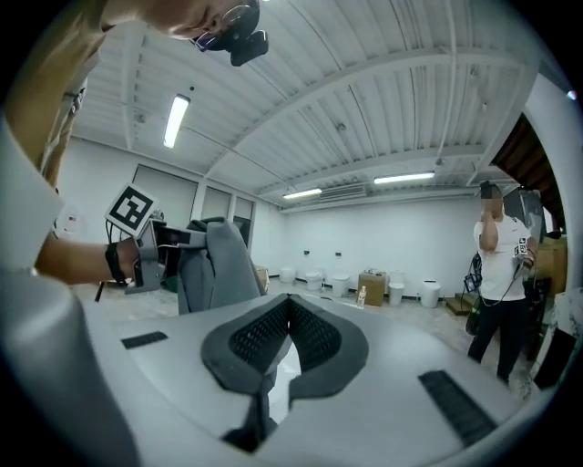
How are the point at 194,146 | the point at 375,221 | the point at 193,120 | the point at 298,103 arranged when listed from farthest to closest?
the point at 375,221
the point at 194,146
the point at 193,120
the point at 298,103

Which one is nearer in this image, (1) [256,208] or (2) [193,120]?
(2) [193,120]

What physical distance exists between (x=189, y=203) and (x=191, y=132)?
1808 mm

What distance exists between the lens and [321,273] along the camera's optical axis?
3885 mm

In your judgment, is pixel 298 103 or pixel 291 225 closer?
pixel 298 103

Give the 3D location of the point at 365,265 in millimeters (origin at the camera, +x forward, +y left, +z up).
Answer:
(3345, -2024, -1023)

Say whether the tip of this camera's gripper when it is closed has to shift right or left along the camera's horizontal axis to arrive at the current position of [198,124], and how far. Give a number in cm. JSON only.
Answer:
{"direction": "left", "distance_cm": 146.9}

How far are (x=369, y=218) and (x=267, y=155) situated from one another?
3041 millimetres

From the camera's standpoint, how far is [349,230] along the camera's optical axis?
379.8 centimetres

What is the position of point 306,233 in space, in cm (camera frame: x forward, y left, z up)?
(472.2, -55.6, -17.9)

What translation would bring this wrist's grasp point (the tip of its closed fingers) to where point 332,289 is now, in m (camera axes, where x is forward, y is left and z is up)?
(3.484, -1.181, -1.693)

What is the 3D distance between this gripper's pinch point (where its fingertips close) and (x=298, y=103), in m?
1.81

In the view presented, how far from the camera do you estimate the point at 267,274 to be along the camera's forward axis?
9.283 feet

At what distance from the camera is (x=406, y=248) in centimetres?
275.3

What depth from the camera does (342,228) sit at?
3946mm

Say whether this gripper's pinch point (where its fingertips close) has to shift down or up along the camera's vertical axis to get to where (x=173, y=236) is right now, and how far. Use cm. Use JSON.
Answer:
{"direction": "up", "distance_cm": 3.9}

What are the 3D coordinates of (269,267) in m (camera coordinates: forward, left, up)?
(4.632, 0.745, -1.389)

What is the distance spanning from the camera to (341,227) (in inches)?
155.94

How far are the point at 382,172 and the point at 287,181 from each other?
7.316ft

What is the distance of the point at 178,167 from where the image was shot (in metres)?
2.65

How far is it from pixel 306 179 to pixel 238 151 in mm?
1618

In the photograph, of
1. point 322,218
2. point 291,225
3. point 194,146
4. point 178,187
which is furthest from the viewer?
point 291,225

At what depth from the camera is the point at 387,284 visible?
290.5cm

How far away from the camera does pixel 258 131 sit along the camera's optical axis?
1.68 meters

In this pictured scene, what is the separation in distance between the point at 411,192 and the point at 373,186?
0.99m

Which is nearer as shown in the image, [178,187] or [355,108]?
[355,108]

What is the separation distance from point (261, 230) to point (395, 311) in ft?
13.81
